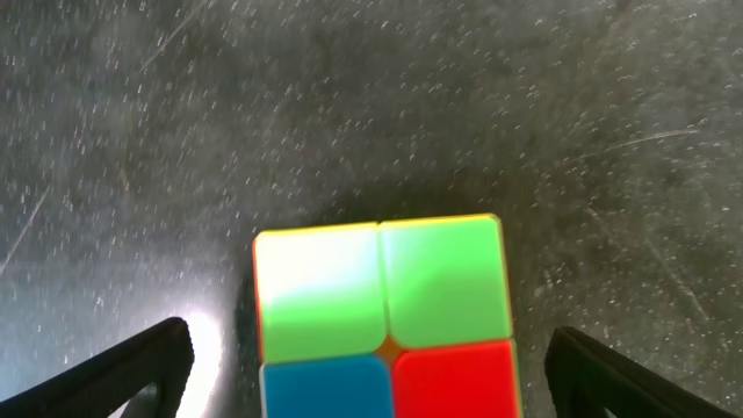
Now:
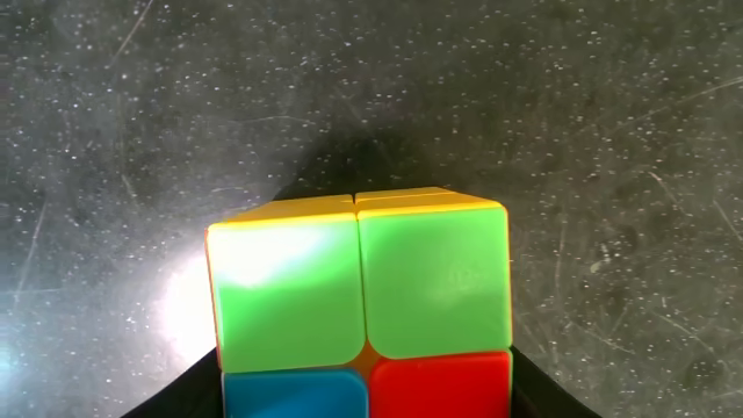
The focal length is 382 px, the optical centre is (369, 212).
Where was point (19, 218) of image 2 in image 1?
[22, 200]
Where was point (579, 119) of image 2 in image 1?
[522, 156]
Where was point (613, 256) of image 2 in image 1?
[555, 281]
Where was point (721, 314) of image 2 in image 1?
[662, 349]
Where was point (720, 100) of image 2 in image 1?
[643, 151]
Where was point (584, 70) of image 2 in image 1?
[525, 116]
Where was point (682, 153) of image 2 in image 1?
[613, 194]
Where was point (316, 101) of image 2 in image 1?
[295, 123]
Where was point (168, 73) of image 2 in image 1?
[176, 91]
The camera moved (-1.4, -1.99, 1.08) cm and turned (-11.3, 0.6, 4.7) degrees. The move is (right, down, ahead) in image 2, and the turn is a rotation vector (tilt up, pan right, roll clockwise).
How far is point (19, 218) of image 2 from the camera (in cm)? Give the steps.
Match in image 1: (22, 200)
Lens distortion: small
Corrected for the turn = (22, 200) rotated by (11.3, -0.6, -4.7) degrees = (5, 153)
Parallax in y = 153 - 218 = -65 px
Pixels from centre = 153 - 212 = -59 px
Depth = (focal length * move down - pixels from centre * move ahead) / parallax = (382 * (-1.99) - (-59) * 1.08) / (-65) = (-760.18 - (-63.72)) / (-65) = -696.46 / (-65) = 10.7 cm
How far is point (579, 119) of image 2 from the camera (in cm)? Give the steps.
Match in image 1: (522, 156)
Lens distortion: small
Corrected for the turn = (522, 156) rotated by (11.3, -0.6, -4.7) degrees = (517, 63)
Parallax in x = 517 - 579 = -62 px
Pixels from centre = 517 - 369 = 148 px
Depth = (focal length * move right - pixels from centre * move ahead) / parallax = (382 * (-1.4) - 148 * 1.08) / (-62) = (-534.8 - 159.84) / (-62) = -694.64 / (-62) = 11.2 cm
